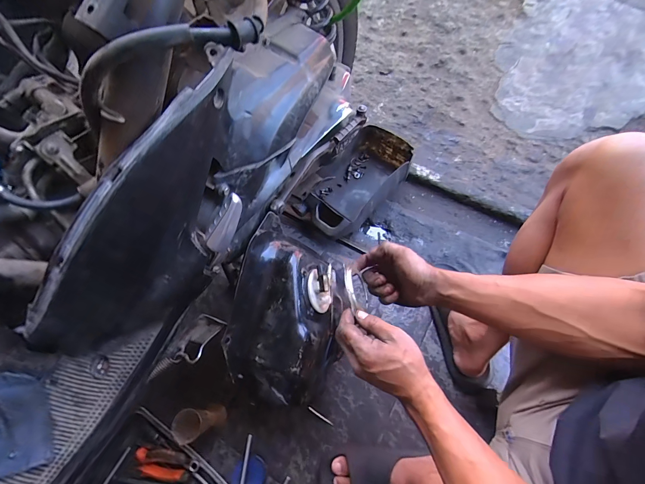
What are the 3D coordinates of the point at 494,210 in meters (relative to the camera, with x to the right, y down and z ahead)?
(0.473, -0.086, 0.839)

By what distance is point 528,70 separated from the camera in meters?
1.015

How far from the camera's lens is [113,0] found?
213 mm

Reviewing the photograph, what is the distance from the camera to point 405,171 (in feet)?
2.641

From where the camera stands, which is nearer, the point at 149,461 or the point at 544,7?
the point at 149,461

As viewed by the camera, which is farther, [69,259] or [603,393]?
[603,393]

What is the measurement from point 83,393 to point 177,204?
1.018 feet

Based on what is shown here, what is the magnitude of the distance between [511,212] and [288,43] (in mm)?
710

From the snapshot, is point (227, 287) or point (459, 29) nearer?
point (227, 287)

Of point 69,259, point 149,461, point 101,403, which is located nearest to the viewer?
point 69,259

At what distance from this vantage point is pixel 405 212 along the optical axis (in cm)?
85.1

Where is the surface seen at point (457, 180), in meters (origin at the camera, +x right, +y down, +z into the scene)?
(0.384, -0.174, 0.868)

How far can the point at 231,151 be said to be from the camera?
0.382m

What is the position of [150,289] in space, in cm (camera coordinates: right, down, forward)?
(-21.2, 5.8, 37.6)

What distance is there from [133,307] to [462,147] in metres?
0.927

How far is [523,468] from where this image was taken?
38.8cm

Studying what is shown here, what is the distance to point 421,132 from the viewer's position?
94.8 cm

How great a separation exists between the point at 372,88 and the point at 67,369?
1.044m

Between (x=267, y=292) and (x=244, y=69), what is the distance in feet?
1.013

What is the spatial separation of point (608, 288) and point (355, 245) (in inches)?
20.50

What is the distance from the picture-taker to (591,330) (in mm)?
344

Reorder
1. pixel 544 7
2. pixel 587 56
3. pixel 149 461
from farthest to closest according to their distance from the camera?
pixel 544 7, pixel 587 56, pixel 149 461

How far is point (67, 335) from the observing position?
381 millimetres
